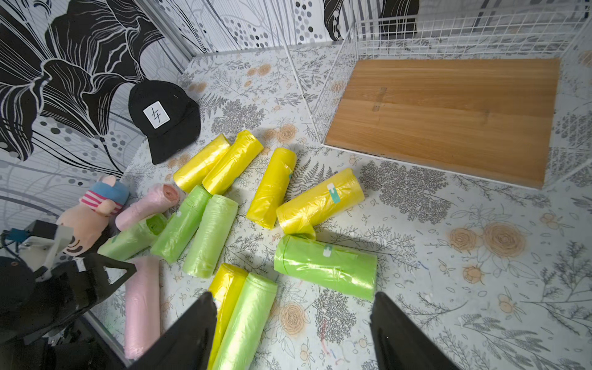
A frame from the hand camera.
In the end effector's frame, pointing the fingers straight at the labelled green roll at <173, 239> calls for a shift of 8.8 inches to the left and 6.7 inches down.
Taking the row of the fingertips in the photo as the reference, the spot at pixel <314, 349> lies below it.
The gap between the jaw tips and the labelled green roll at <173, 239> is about 14.5 inches.
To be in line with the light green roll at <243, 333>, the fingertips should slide 2.7 inches to the left.
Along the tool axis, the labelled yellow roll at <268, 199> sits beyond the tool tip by 9.2 inches.
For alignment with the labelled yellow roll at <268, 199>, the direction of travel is left.
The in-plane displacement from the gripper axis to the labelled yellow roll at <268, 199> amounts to 1.7 inches to the left and 3.4 inches down.
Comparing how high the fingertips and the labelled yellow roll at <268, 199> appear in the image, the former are lower.
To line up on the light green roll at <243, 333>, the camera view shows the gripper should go down.
